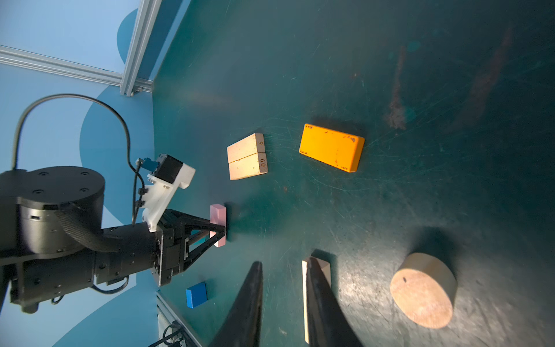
Sighting down the gripper, is the orange bar seen at 334,147 within 2.3 centimetres of that line?
nope
how far forward must the claw go to be level with the orange bar seen at 334,147
[cm] Round it. Leave out the unit.
9
How far do the fingertips need to slide left or right to match up with the pink bar seen at 216,208? [cm] Round it.
left 10
How much further along its pointing direction must the tool tip go to reach the level of the pink bar seen at 216,208? [cm] Round it. Leave out the unit.
19
